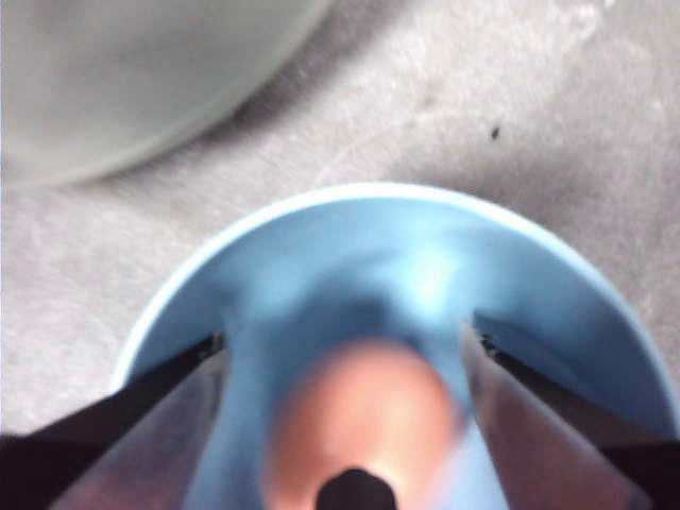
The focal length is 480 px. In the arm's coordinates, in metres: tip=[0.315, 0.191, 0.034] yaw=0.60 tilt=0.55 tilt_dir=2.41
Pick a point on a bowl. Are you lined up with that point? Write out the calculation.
Bowl: at (425, 244)
Where the gripper would land: (348, 345)
Offset right in the picture ≈ 0.022 m
Offset up in the picture ≈ 0.026 m
Picture right, in the arm's axes = (cos(yaw), sin(yaw)) = (cos(0.60), sin(0.60)) = (0.825, 0.565)
Picture up, in the arm's axes = (-sin(yaw), cos(yaw)) = (-0.565, 0.825)
Move = offset right × picture right + offset up × picture up = 0.022 × (0.825, 0.565) + 0.026 × (-0.565, 0.825) = (0.003, 0.034) m
New position = tip + move = (0.315, 0.191) + (0.003, 0.034) = (0.318, 0.225) m
Distance to move = √(0.003² + 0.034²) = 0.034 m
Lined up (within 0.02 m)? 0.034 ≥ 0.02, so no
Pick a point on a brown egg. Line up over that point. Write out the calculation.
Brown egg: at (367, 424)
Where the gripper would land: (348, 345)
Offset right in the picture ≈ 0.007 m
Offset up in the picture ≈ -0.018 m
Picture right, in the arm's axes = (cos(yaw), sin(yaw)) = (cos(0.60), sin(0.60)) = (0.825, 0.565)
Picture up, in the arm's axes = (-sin(yaw), cos(yaw)) = (-0.565, 0.825)
Move = offset right × picture right + offset up × picture up = 0.007 × (0.825, 0.565) + (-0.018) × (-0.565, 0.825) = (0.016, -0.011) m
New position = tip + move = (0.315, 0.191) + (0.016, -0.011) = (0.331, 0.180) m
Distance to move = √(0.016² + (-0.011)²) = 0.019 m
Lined up before moving (within 0.02 m)? 0.019 < 0.02, so yes
